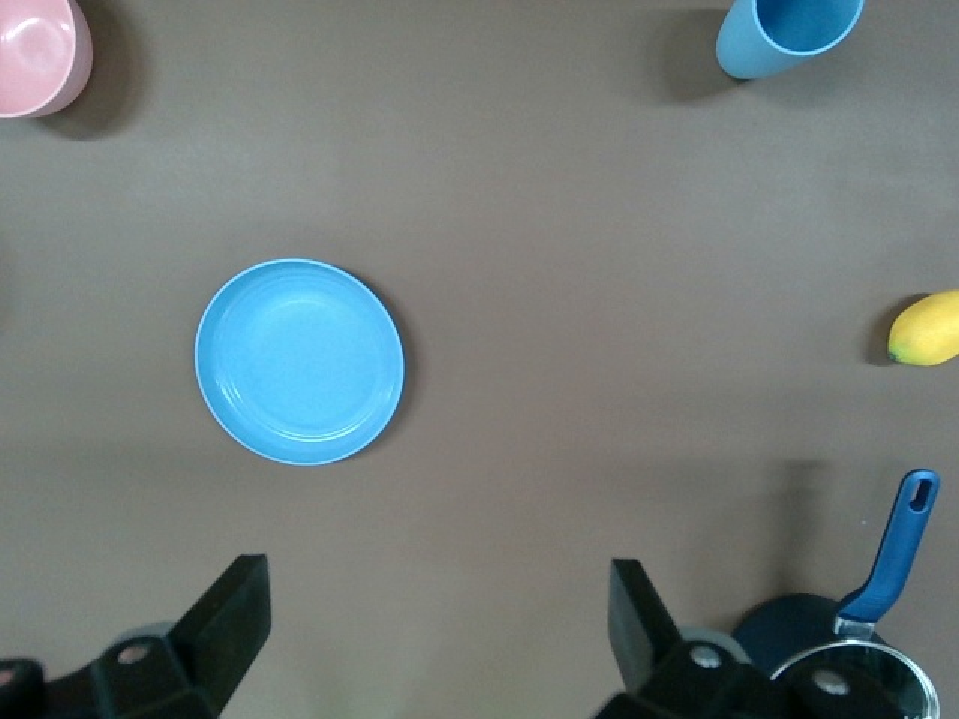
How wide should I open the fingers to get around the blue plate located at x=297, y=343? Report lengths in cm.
19.7
